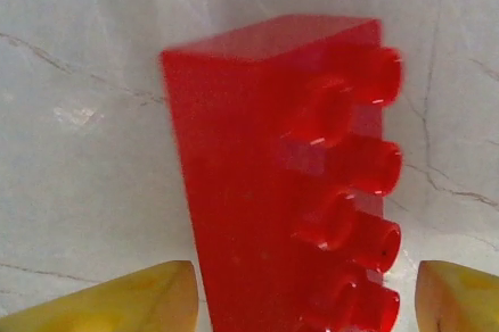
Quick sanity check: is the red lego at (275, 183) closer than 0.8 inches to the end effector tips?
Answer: no
